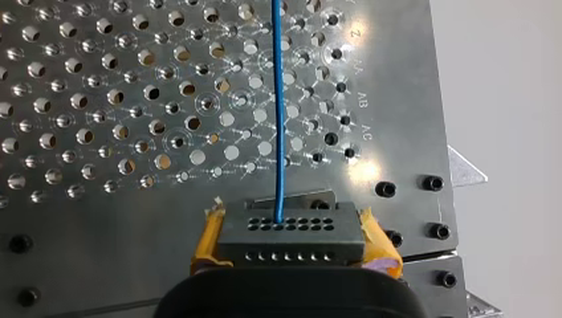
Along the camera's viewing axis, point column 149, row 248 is 23.1 cm out.
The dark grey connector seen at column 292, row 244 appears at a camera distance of 10.6 cm.
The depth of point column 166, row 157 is 23.1 cm.
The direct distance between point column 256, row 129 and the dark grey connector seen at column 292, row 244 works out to 13.8 cm.
